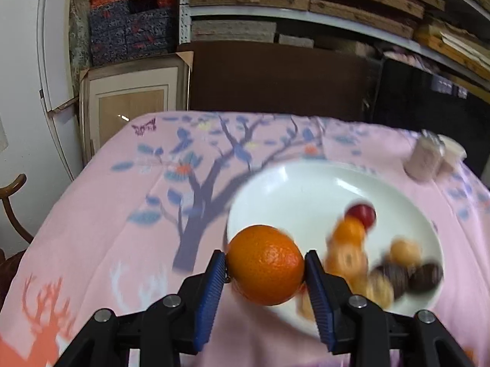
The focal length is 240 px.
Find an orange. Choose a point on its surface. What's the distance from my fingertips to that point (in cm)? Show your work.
Where the fingertips would meet: pixel (263, 260), depth ~ 13.1 cm
Orange: pixel (265, 269), depth ~ 10.2 cm
Forward = object depth - fingertip depth = 10.2 - 13.1 = -2.9 cm
Right of the fingertips ~ 0.1 cm
Down from the fingertips ~ -0.3 cm
Total distance = sqrt(forward**2 + right**2 + down**2) = sqrt((-2.9)**2 + 0.1**2 + (-0.3)**2) = 2.9 cm
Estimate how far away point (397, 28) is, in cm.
77.4
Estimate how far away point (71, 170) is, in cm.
102.2
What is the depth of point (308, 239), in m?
0.265
